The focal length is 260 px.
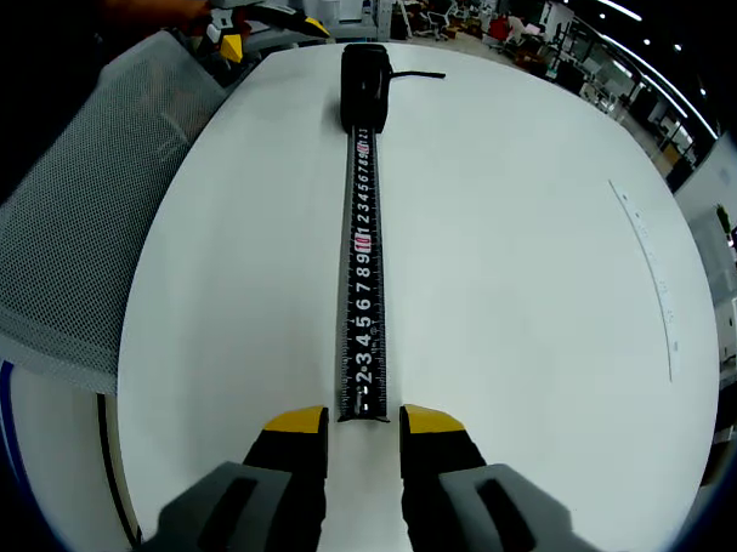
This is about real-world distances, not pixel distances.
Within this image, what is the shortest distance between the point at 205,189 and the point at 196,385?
169mm

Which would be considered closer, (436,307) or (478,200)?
(436,307)

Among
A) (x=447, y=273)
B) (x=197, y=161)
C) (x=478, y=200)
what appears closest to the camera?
(x=447, y=273)

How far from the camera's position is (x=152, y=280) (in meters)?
0.154

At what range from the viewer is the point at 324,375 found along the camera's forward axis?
5.27 inches

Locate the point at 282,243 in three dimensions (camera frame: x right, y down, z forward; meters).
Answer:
(-0.059, -0.023, 0.168)

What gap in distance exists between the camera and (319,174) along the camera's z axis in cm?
19.7

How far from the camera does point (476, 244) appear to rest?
172mm

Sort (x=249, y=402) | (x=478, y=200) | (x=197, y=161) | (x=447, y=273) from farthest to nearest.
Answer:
1. (x=197, y=161)
2. (x=478, y=200)
3. (x=447, y=273)
4. (x=249, y=402)

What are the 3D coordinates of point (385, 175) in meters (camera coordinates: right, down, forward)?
(0.014, -0.082, 0.197)

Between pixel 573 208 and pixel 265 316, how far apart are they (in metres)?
0.300

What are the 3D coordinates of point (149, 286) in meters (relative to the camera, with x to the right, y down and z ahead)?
(-0.176, 0.007, 0.152)

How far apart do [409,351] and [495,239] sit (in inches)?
4.19

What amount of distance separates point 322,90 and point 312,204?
0.698ft

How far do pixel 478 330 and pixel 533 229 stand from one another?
10.7 cm

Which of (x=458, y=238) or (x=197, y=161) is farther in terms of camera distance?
(x=197, y=161)

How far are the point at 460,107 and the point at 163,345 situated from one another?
0.394 meters

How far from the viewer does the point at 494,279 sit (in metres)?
0.161

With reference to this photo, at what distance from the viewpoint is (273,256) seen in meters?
0.164

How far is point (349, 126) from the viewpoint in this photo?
0.215 m

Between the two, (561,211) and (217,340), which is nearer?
(217,340)

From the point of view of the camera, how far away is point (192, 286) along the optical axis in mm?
153

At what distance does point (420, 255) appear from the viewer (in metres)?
0.167
